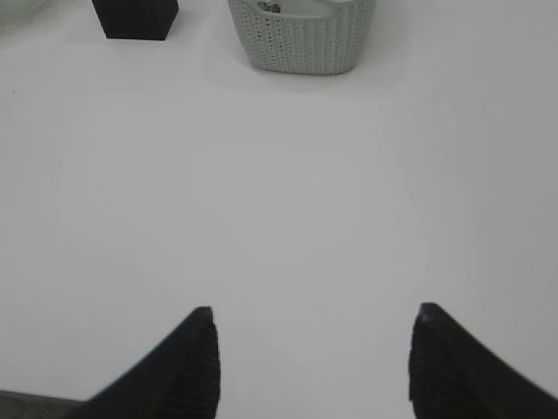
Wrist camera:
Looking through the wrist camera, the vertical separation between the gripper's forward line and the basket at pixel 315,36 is 0.037 meters up.
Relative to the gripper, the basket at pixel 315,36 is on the right.
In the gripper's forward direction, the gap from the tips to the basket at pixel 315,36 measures 0.413 meters.
